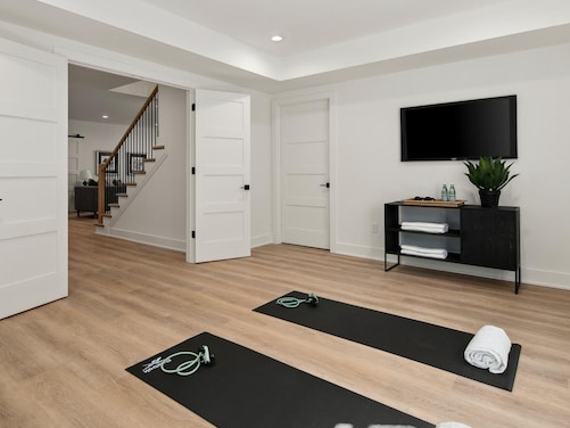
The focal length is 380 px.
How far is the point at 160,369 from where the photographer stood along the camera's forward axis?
79.9 inches

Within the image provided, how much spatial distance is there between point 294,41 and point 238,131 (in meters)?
1.24

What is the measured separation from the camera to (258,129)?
218 inches

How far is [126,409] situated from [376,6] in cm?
363

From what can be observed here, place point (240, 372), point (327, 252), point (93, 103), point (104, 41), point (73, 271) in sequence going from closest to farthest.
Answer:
1. point (240, 372)
2. point (104, 41)
3. point (73, 271)
4. point (327, 252)
5. point (93, 103)

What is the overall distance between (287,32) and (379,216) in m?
2.40

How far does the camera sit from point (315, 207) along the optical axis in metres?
5.48

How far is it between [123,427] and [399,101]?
427cm

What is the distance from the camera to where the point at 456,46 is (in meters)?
3.70

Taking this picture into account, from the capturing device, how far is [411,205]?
4098mm

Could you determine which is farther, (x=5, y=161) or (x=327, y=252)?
(x=327, y=252)

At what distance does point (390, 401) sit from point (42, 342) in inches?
82.7

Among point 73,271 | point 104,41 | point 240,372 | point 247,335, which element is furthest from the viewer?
point 73,271

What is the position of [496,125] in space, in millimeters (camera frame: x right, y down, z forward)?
(2132, -892, 3969)

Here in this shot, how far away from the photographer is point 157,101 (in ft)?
18.9

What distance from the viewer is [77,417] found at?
1.61 meters

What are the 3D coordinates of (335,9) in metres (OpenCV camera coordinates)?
(0.46, -1.89, 3.54)

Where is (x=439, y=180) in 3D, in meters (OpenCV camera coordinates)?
(1.72, -0.38, 4.36)

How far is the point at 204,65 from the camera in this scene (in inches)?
164

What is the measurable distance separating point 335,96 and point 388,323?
3304 millimetres

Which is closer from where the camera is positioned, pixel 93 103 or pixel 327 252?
pixel 327 252

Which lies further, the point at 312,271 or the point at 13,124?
the point at 312,271

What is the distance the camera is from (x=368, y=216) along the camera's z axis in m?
4.90
